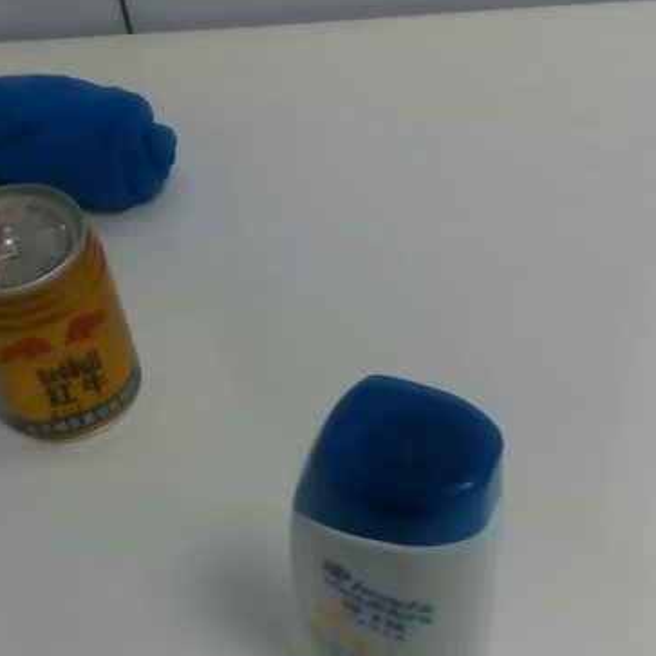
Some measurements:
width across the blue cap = 5 centimeters.
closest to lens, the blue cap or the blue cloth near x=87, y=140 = The blue cap.
